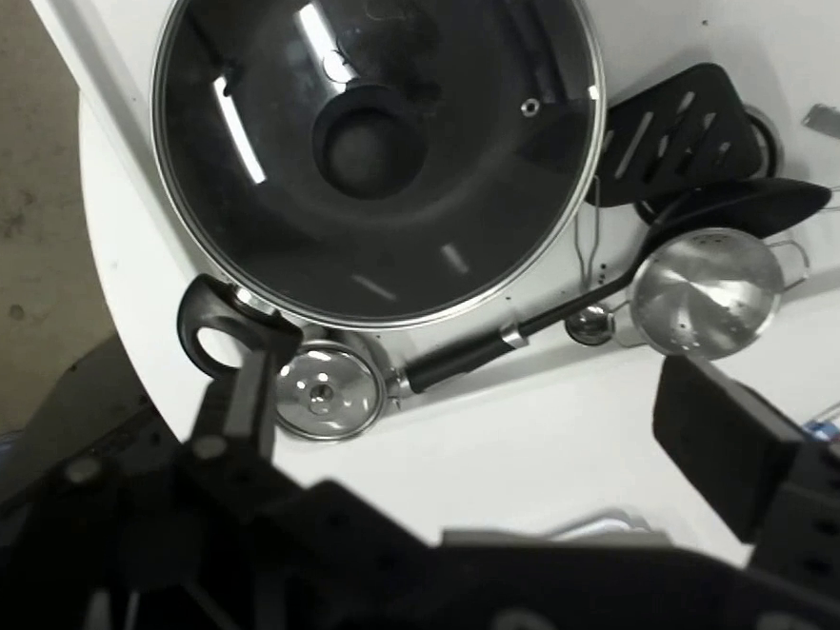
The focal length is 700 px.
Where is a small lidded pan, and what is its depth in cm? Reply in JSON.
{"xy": [325, 394], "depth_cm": 53.7}
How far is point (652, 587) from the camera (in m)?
0.089
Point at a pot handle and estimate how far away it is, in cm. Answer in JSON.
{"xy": [190, 322], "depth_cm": 44.8}
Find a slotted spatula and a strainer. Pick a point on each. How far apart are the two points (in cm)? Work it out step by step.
Slotted spatula: pixel (683, 134), depth ≈ 45.1 cm
Strainer: pixel (708, 292), depth ≈ 46.4 cm
Gap in the image plane ≈ 10.4 cm
Depth gap = 46.4 − 45.1 = 1.3 cm
Total distance = √(gap in the image plane² + depth gap²) = √(10.4² + 1.3²) = 10.5 cm
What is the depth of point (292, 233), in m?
0.493
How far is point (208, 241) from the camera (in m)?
0.432
